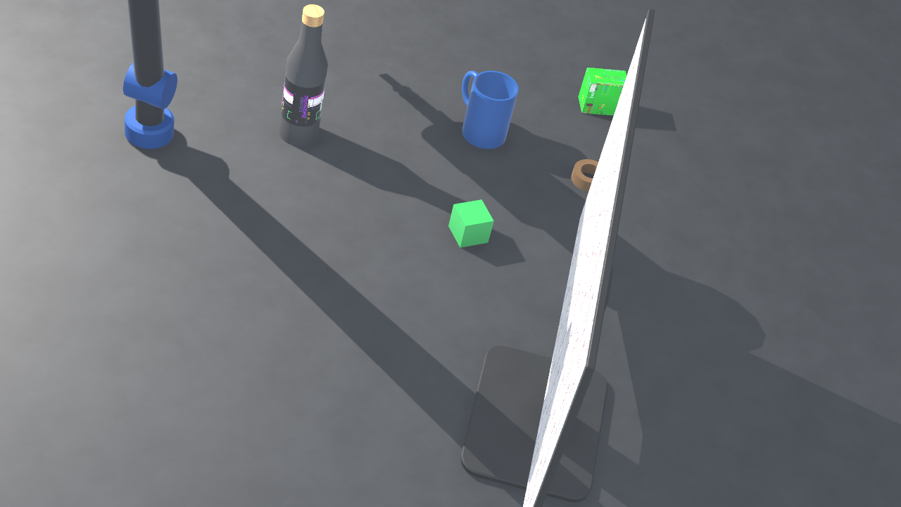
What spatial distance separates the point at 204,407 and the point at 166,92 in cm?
49.8

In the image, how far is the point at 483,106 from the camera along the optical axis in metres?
2.18

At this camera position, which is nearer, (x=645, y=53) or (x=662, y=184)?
(x=645, y=53)

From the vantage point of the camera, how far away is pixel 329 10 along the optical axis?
2.41 metres

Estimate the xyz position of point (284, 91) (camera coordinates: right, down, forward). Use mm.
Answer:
(-244, -238, 2112)

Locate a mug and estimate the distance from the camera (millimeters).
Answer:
(488, 108), 2175 millimeters

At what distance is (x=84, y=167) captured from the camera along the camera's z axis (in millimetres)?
2057

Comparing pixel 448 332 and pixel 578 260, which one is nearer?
pixel 578 260

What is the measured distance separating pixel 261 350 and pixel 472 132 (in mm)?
542

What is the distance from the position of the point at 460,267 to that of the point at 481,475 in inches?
14.29

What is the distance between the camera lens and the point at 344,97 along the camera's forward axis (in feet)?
7.42

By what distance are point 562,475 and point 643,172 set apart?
2.053 feet

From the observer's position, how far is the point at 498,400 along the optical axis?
1877 millimetres

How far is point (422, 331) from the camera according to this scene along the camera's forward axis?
76.80 inches

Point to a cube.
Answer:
(471, 223)

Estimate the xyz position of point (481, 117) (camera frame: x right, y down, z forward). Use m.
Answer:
(0.047, -0.207, 2.193)

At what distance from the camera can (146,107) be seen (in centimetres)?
206.4

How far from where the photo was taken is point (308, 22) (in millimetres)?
2018

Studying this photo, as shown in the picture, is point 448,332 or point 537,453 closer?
point 537,453
